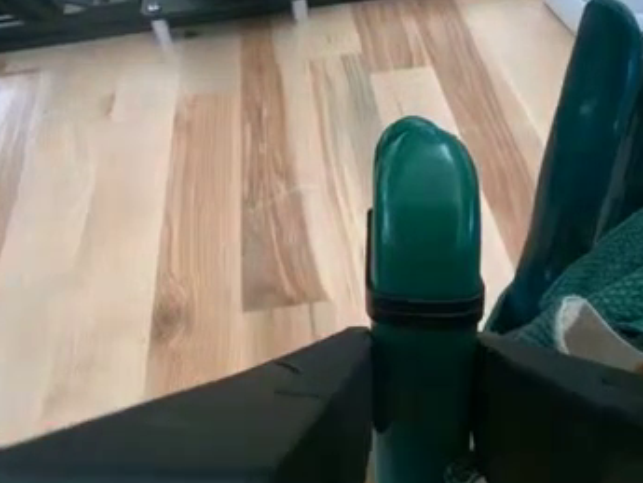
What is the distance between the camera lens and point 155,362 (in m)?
0.276

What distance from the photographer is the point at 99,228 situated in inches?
13.36

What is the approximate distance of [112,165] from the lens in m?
0.377

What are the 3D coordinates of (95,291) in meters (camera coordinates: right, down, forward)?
(-0.112, 0.025, 0.309)

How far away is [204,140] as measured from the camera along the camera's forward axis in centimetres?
38.2

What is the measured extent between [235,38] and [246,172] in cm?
15.6

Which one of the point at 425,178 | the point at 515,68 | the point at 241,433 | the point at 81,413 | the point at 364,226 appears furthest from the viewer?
the point at 515,68

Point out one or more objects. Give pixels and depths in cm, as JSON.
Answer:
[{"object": "green handle", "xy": [424, 220], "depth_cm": 9.4}]

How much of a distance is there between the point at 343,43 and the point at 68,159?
203 mm

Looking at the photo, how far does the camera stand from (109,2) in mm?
471

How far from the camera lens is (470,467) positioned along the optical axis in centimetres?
9.7

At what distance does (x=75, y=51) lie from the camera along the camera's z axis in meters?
0.476

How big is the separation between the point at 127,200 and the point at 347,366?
11.94 inches

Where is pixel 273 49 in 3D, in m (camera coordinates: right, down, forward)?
(-0.034, -0.139, 0.445)

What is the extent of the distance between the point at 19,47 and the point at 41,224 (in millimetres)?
210

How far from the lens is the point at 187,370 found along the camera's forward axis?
27.1 cm

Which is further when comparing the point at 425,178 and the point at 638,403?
the point at 425,178

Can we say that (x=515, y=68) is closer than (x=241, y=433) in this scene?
No
